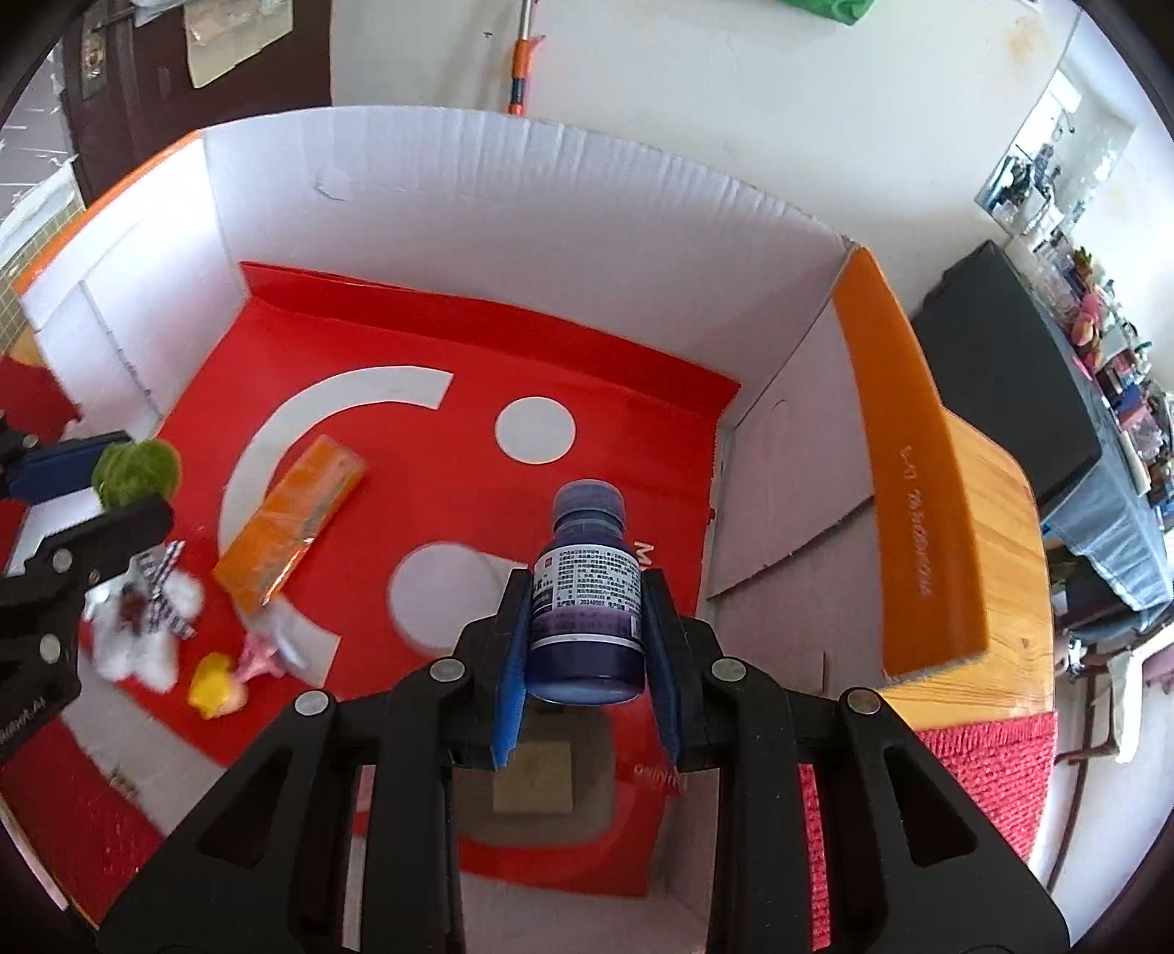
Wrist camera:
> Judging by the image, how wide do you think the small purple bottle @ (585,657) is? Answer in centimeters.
roughly 2.6 cm
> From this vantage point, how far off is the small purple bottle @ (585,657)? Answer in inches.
roughly 3.6 in
